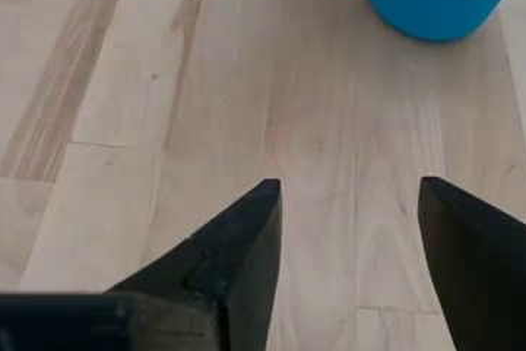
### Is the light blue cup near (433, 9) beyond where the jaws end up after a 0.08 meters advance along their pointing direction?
Yep.

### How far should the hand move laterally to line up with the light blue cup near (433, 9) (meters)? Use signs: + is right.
0.060

